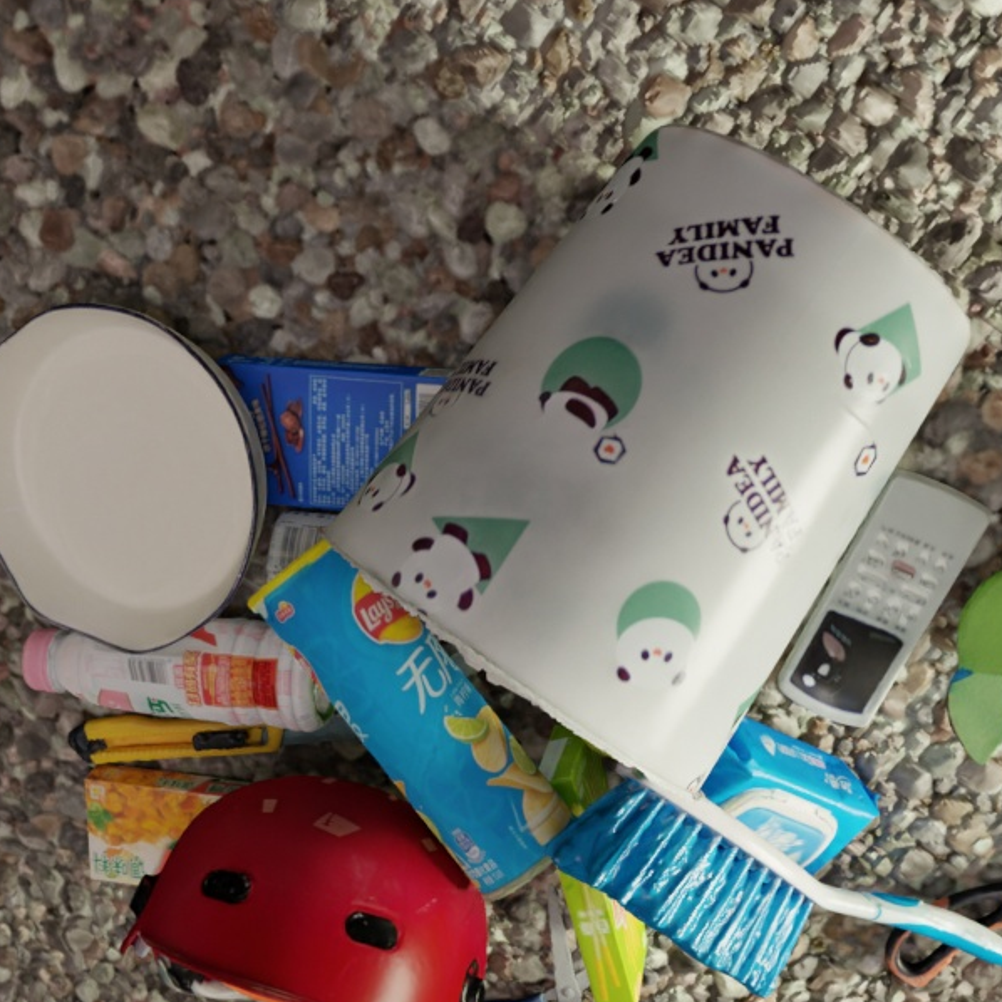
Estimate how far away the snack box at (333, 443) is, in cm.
89.5
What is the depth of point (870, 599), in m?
0.854
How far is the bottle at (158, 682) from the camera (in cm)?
95.4
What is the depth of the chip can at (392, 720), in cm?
84.2
